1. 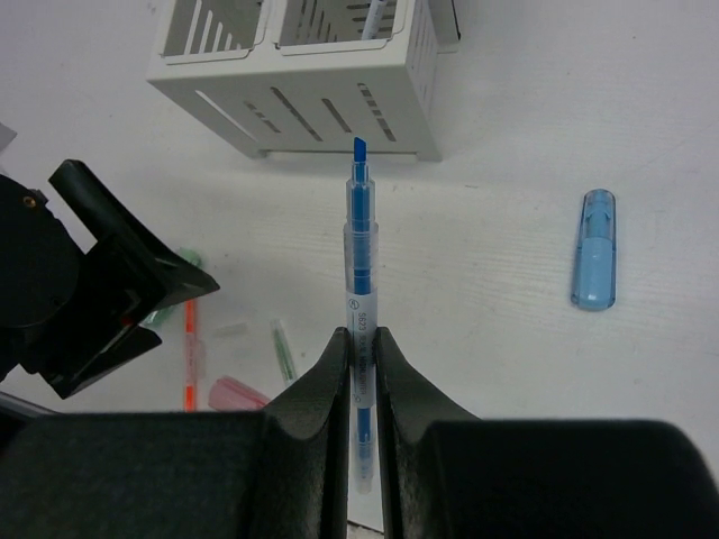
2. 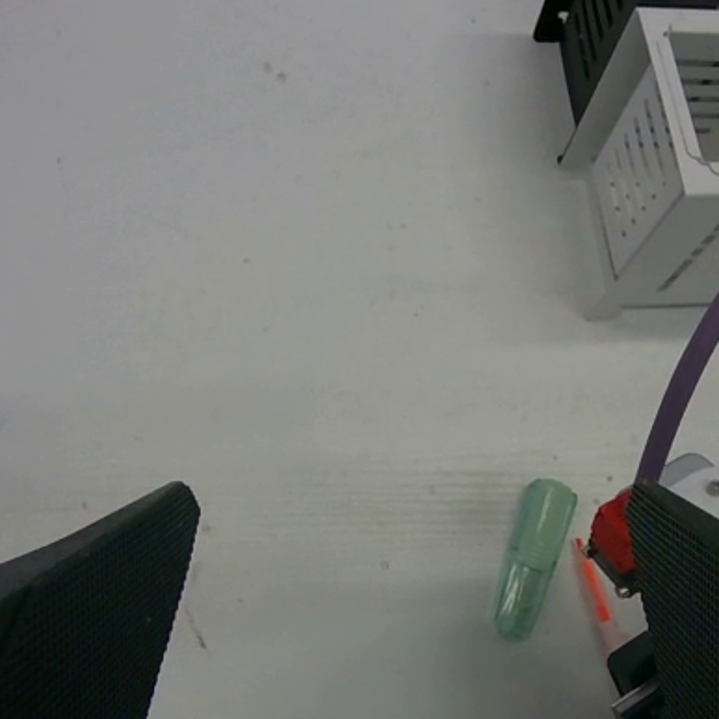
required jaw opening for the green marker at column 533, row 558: 3 centimetres
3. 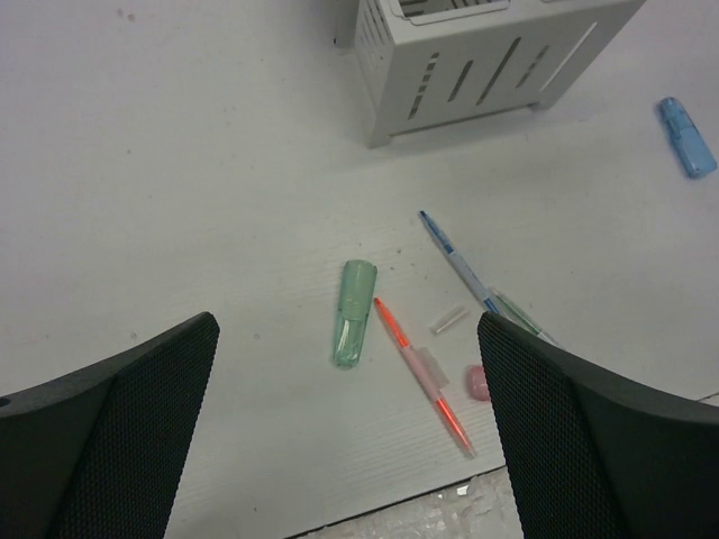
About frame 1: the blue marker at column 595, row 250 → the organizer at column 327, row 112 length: 21 centimetres
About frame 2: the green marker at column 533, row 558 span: 9 centimetres
